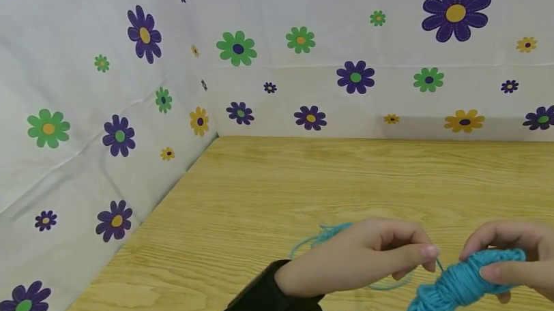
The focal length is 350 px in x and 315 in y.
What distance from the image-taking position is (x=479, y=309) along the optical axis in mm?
373

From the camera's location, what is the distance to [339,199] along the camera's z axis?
0.578 meters

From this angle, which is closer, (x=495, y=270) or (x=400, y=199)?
(x=495, y=270)

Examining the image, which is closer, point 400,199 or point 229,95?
point 400,199

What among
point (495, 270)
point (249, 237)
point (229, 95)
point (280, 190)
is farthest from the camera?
point (229, 95)

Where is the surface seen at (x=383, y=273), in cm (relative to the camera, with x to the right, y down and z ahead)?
(8.2, 10.1, 25.8)

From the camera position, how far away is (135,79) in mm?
624

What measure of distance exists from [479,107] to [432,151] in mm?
124

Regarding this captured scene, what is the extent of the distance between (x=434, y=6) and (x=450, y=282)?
17.86 inches

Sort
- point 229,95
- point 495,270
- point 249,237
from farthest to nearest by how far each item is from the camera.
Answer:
point 229,95
point 249,237
point 495,270

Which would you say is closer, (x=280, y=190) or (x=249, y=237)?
(x=249, y=237)

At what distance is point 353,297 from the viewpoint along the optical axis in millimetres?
423

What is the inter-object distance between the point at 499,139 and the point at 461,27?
259 mm

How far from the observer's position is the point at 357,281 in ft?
0.850

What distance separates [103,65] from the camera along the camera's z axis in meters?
0.562

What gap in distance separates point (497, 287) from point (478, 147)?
461 mm

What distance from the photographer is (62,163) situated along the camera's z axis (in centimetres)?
49.6

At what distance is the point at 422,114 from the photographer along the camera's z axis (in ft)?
2.041

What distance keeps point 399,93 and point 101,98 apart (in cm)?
47.3

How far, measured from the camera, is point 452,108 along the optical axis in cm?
59.2

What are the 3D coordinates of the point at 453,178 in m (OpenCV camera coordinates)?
(0.306, 0.044, 0.561)

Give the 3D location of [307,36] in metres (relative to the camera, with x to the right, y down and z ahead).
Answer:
(0.055, -0.228, 0.608)

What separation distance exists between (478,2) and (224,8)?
412 millimetres
